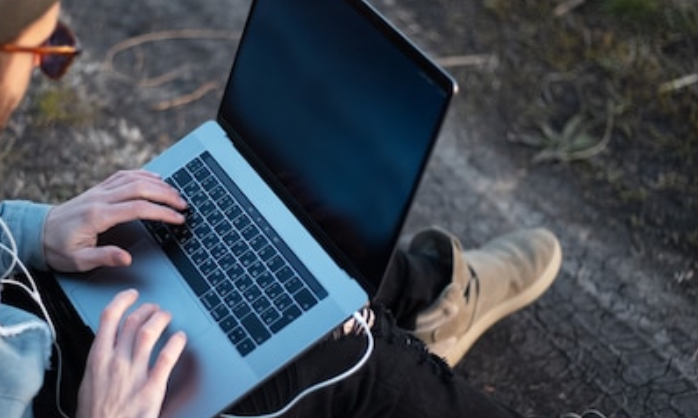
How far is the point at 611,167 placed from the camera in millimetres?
4198

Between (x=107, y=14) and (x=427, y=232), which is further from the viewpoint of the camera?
(x=107, y=14)

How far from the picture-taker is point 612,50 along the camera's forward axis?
15.1ft

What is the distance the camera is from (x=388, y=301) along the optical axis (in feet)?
10.3

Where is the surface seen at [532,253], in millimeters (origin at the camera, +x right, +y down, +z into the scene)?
(657, 162, 3528)

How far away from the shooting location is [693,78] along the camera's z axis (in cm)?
447

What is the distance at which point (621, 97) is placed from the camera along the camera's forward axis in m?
4.43

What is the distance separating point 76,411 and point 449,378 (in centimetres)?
98

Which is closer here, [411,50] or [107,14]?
[411,50]

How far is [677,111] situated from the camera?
4.35 m

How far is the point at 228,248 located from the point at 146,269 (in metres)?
0.22

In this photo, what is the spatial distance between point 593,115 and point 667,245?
76 centimetres

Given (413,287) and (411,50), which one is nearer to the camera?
(411,50)

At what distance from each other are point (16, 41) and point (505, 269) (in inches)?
83.3

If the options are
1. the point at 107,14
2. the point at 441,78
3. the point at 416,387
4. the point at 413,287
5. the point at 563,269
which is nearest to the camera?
the point at 441,78

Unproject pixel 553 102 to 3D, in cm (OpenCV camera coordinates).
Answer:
(92, -48, 444)

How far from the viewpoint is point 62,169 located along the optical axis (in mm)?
3957

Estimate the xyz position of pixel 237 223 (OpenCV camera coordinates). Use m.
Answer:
(-0.30, 0.04, 2.55)

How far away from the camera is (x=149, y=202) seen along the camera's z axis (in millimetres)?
2452

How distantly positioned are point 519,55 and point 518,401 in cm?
189

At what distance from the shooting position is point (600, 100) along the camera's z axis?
4425 millimetres

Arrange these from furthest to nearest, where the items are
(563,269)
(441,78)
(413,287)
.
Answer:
(563,269) > (413,287) > (441,78)

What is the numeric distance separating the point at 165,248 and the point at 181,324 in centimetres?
28
